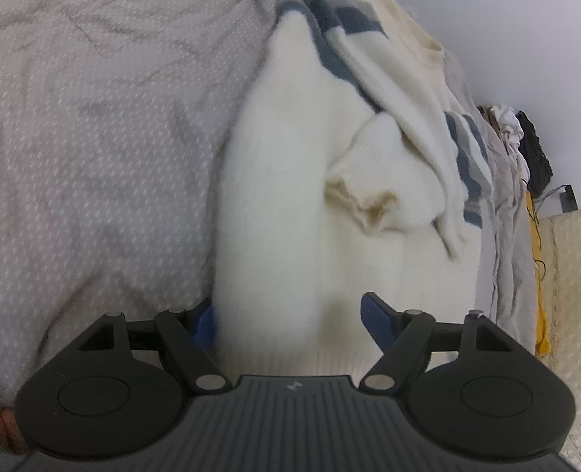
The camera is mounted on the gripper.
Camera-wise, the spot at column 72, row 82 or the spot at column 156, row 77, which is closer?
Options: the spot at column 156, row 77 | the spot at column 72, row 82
the spot at column 72, row 82
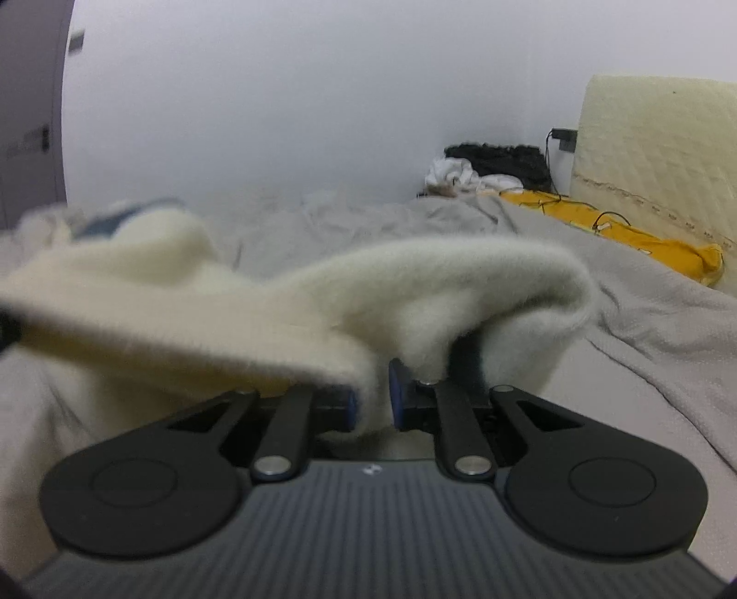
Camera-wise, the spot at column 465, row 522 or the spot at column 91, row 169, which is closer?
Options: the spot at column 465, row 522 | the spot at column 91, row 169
the spot at column 465, row 522
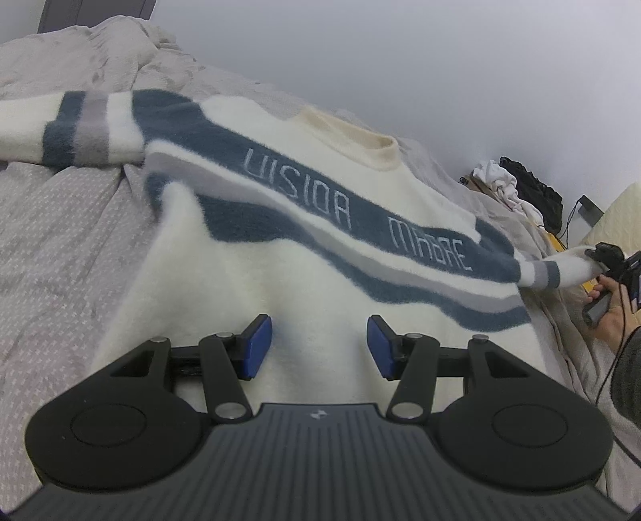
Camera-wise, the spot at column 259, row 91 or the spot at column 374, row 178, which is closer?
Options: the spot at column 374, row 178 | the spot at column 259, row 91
the spot at column 374, row 178
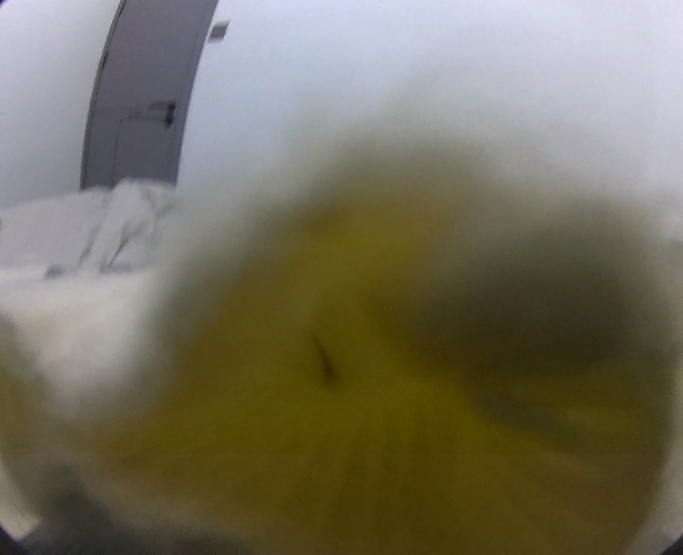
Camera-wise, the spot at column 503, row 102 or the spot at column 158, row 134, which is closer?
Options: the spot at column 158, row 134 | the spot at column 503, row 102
the spot at column 503, row 102
